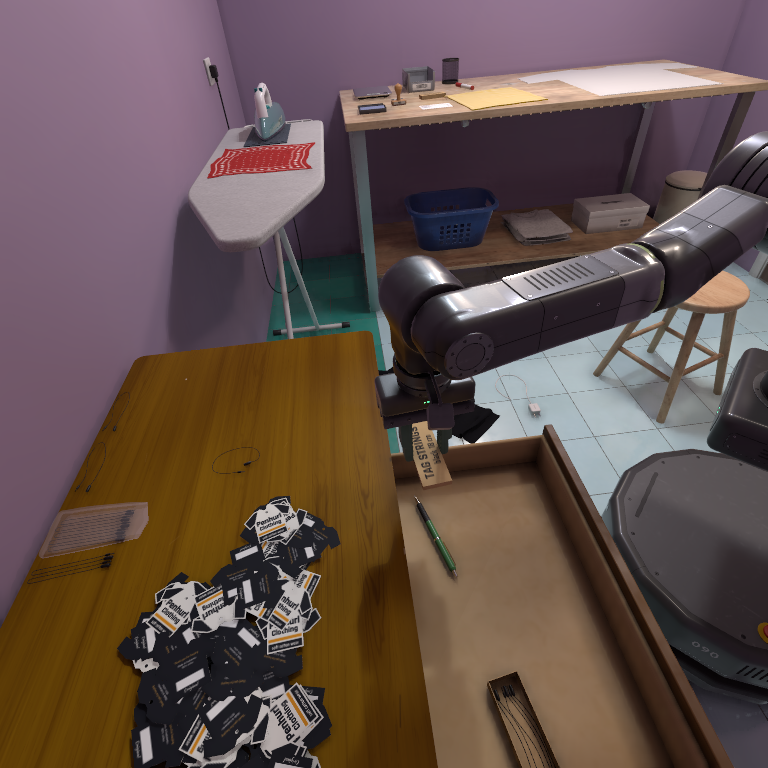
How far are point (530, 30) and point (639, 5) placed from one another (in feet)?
1.751

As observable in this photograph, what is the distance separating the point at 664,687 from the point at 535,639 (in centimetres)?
13.7

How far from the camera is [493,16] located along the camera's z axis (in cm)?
216.6

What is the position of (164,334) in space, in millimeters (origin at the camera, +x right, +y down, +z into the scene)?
(-525, -118, 1083)

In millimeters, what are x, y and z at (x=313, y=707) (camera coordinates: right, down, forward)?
(-68, 312, 437)

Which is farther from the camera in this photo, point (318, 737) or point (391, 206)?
point (391, 206)

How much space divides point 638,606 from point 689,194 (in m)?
2.663

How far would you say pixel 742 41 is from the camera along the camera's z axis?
2.274 m

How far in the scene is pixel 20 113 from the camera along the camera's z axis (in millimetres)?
679

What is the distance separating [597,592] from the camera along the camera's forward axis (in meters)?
0.585

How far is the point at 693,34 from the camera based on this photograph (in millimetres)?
2298

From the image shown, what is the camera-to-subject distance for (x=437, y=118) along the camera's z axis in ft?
5.751

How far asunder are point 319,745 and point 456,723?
0.543 ft

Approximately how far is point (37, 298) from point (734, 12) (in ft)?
10.679

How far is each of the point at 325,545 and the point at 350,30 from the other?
2.453 meters

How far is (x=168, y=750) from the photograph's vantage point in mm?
417

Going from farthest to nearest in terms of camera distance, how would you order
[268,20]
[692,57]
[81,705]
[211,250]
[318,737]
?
[692,57] → [268,20] → [211,250] → [81,705] → [318,737]

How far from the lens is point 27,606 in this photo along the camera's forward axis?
1.747 ft

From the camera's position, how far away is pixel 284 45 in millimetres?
2155

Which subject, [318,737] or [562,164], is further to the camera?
[562,164]

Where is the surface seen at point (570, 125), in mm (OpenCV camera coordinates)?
(1037, -1437, 2518)

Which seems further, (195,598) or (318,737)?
(195,598)

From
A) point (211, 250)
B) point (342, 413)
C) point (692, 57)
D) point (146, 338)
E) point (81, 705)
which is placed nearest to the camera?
point (81, 705)
